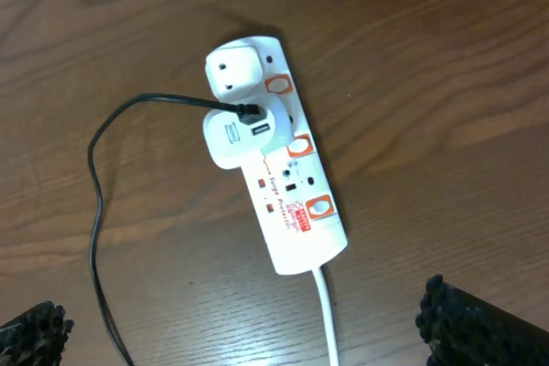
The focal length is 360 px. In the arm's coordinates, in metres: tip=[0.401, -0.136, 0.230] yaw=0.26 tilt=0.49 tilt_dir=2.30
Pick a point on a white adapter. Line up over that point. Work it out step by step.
White adapter: pixel (237, 140)
Where the gripper would land: (288, 233)
Error right in the image: about -0.037 m
Error up in the image: about 0.074 m
Image right, in the arm's axes = (cos(yaw), sin(yaw)) = (cos(0.26), sin(0.26)) = (0.966, 0.257)
Image up, in the arm's axes = (-sin(yaw), cos(yaw)) = (-0.257, 0.966)
Move = error right * image right + error up * image up = -0.037 * (0.966, 0.257) + 0.074 * (-0.257, 0.966) = (-0.055, 0.062) m
Goal = tip + move = (0.401, -0.136) + (-0.055, 0.062) = (0.346, -0.074) m
Length of the move = sqrt((-0.055)^2 + 0.062^2) = 0.083 m
Lined up already (within 0.02 m)? 0.083 >= 0.02, so no
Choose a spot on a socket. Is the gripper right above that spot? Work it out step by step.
Socket: pixel (292, 186)
Where the gripper would land: (288, 233)
Error right in the image: about 0.004 m
Error up in the image: about 0.040 m
Image right, in the arm's axes = (cos(yaw), sin(yaw)) = (cos(0.26), sin(0.26)) = (0.966, 0.257)
Image up, in the arm's axes = (-sin(yaw), cos(yaw)) = (-0.257, 0.966)
Move = error right * image right + error up * image up = 0.004 * (0.966, 0.257) + 0.040 * (-0.257, 0.966) = (-0.006, 0.040) m
Goal = tip + move = (0.401, -0.136) + (-0.006, 0.040) = (0.395, -0.096) m
Length of the move = sqrt((-0.006)^2 + 0.040^2) = 0.040 m
Lined up (within 0.02 m)? 0.040 >= 0.02, so no
